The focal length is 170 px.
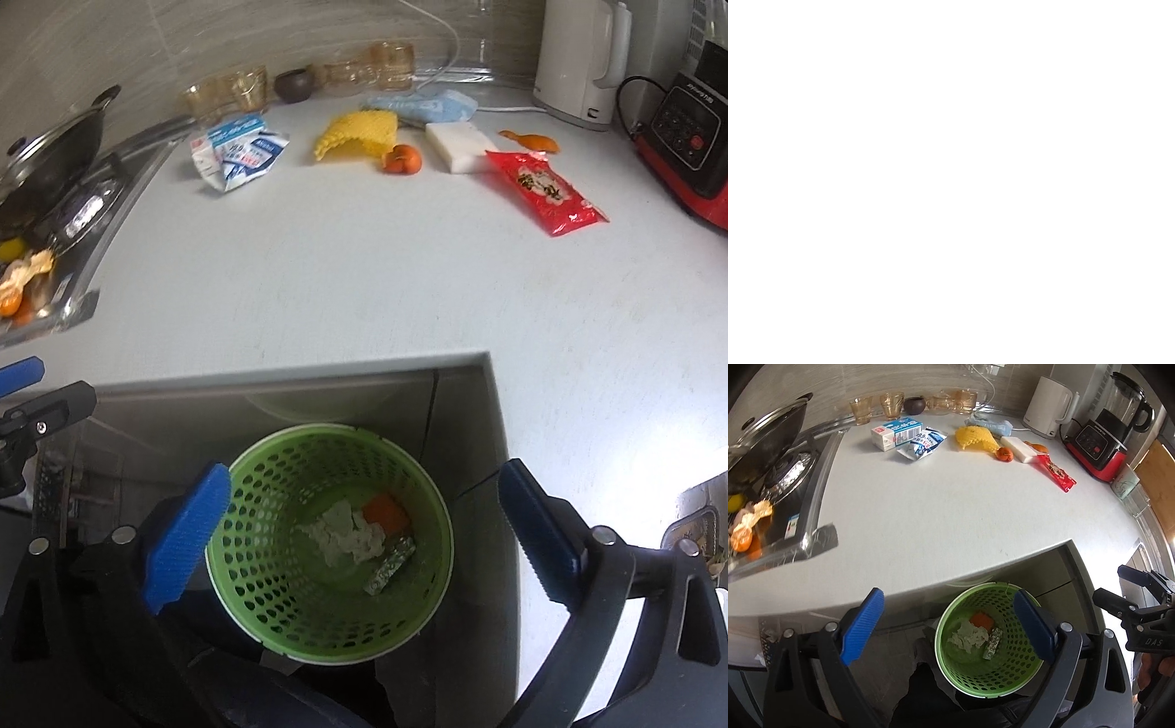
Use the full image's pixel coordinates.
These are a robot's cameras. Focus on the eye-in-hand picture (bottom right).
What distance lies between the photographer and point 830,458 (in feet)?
0.978

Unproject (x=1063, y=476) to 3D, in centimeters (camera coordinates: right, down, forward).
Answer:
(29.3, -17.8, 34.2)

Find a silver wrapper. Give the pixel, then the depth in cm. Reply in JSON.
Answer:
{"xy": [992, 644], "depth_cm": 50.2}

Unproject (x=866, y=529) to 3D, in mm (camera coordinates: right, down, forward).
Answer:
(-116, -24, 224)

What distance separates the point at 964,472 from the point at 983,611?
0.456 m

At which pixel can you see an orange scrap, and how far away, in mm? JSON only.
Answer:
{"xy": [981, 620], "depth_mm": 553}

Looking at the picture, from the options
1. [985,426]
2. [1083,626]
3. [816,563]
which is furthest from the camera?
[985,426]

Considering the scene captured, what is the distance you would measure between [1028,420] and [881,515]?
0.645m

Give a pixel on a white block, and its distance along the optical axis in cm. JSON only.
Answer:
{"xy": [1018, 450], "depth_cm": 34.8}

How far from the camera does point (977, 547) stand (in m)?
0.229

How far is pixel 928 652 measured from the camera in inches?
33.27

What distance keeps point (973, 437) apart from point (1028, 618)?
1.188 feet

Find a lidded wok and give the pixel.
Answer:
(764, 437)

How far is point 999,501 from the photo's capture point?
276 millimetres

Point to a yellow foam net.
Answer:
(975,438)

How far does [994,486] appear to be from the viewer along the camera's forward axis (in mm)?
292

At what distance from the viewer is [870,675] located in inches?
28.42

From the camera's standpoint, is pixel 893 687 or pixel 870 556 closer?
pixel 870 556

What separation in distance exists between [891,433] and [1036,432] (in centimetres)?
53.2

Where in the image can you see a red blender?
[1100, 448]

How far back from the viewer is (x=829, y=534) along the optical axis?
212 mm

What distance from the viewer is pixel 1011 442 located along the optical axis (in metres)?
0.360

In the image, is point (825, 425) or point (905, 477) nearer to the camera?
point (905, 477)
